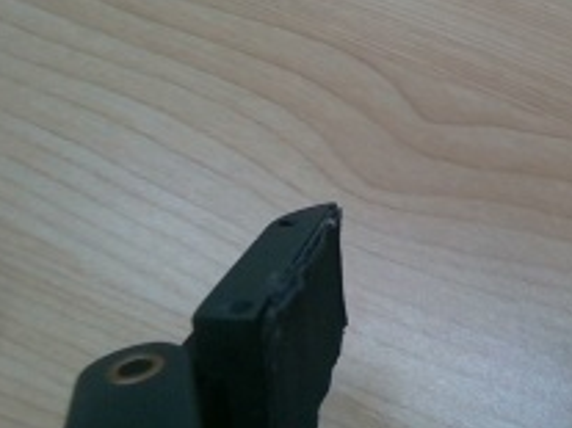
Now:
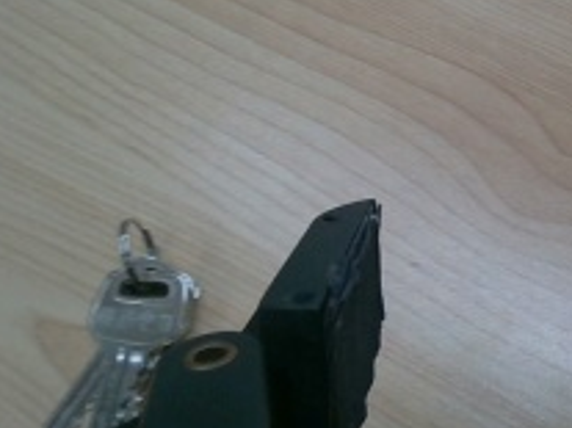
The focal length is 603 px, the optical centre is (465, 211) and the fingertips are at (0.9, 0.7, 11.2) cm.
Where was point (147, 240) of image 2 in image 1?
out of view
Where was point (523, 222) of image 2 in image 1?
[379, 195]
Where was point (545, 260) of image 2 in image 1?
[406, 236]
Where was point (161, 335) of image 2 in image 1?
out of view
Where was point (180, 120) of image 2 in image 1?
out of view
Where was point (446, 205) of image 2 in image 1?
[289, 183]
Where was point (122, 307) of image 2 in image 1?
out of view
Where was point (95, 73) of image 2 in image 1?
out of view
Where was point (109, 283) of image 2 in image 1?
out of view
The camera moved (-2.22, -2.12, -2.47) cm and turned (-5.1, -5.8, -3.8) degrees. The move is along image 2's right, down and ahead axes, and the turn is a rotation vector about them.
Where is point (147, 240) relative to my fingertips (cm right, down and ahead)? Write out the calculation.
Same point in image 1: out of view, so can't triangulate
Depth by eye ≈ 17.7 cm
Right of the camera = (x - centre x) × depth / focal length = (147 - 465) × 17.7 / 603 = -9.3 cm
Down from the camera = (y - centre y) × depth / focal length = (240 - 211) × 17.7 / 603 = 0.9 cm
From the fingertips = (right, down, depth) - fingertips = (-9.3, 0.9, 17.7) - (0.9, 0.7, 11.2) = (-10.2, 0.2, 6.5) cm
Between the fingers? no
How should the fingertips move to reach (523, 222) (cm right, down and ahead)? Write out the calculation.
Same point in image 1: (379, 195)
Lens distortion: small
Corrected for the turn = (379, 195) rotated by (5.1, 5.8, 3.8) degrees = (443, 138)
Parallax in y = 138 - 222 = -84 px
Pixels from centre = 138 - 211 = -73 px
Depth = (focal length × move down - pixels from centre × move ahead) / parallax = (603 × (-2.12) - (-73) × (-2.47)) / (-84) = (-1278.36 - 180.31) / (-84) = -1458.67 / (-84) = 17.4 cm
Right of the camera = (x - centre x) × depth / focal length = (523 - 465) × 17.4 / 603 = 1.7 cm
Down from the camera = (y - centre y) × depth / focal length = (222 - 211) × 17.4 / 603 = 0.3 cm
From the fingertips = (right, down, depth) - fingertips = (1.7, 0.3, 17.4) - (0.9, 0.7, 11.2) = (0.8, -0.4, 6.2) cm
Between the fingers? no
